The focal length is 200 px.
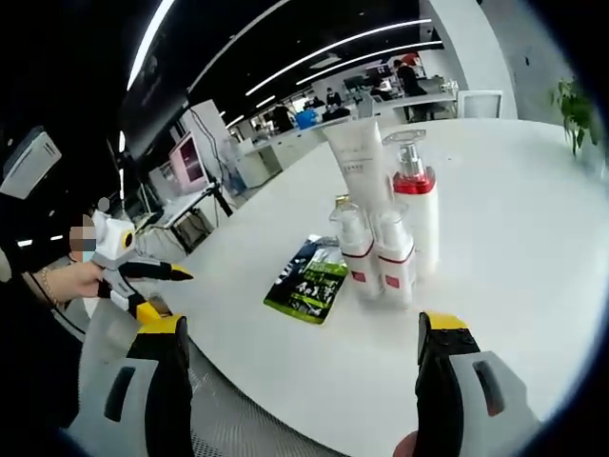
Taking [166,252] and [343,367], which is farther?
[166,252]

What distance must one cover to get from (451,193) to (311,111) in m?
2.720

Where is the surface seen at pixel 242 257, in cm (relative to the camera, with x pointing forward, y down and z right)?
(44.2, 6.4, -13.5)

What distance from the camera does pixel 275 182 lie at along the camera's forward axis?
2.772 ft

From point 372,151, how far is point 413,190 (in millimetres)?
51

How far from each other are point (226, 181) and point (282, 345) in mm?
4146

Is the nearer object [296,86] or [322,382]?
[322,382]

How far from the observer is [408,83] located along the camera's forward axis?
8.830ft

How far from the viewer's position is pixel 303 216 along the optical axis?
1.556 feet

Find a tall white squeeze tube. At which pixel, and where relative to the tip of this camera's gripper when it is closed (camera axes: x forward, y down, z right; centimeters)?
(355, 162), offset (5.6, -12.0, 4.1)

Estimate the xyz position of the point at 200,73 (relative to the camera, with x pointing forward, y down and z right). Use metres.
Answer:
(2.533, -2.871, -1.869)

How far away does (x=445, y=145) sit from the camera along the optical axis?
477mm

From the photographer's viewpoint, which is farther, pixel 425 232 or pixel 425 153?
pixel 425 153

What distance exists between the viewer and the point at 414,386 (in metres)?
0.120

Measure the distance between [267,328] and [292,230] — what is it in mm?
234

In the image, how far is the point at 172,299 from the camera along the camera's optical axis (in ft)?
1.379

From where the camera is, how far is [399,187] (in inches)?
6.43

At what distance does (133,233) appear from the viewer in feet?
0.770

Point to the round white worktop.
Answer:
[533, 219]
